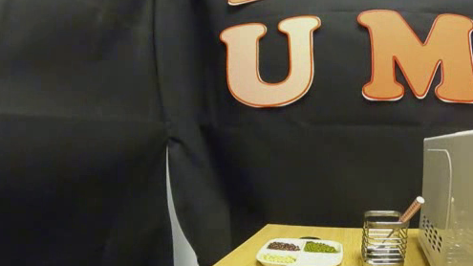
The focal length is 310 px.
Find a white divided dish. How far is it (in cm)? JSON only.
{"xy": [306, 261], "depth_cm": 53.3}
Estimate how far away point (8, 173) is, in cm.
45.1
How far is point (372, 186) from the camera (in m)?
0.864
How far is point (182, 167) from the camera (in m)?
1.019
